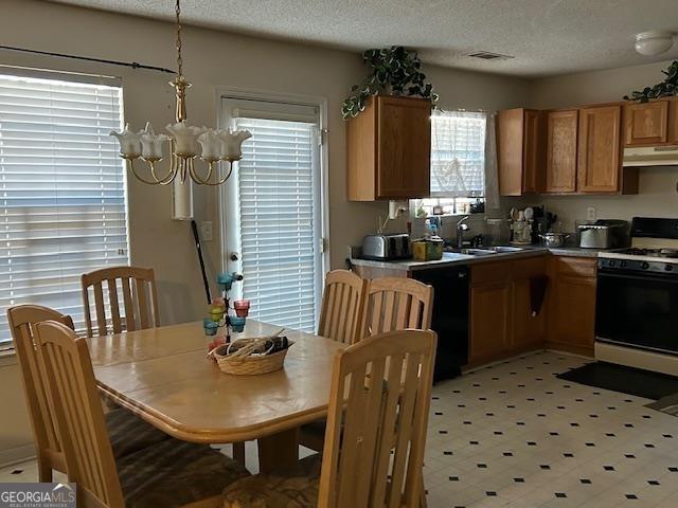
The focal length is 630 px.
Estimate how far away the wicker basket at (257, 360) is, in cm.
235.9
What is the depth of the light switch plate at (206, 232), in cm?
408.6
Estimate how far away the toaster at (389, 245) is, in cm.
473.4
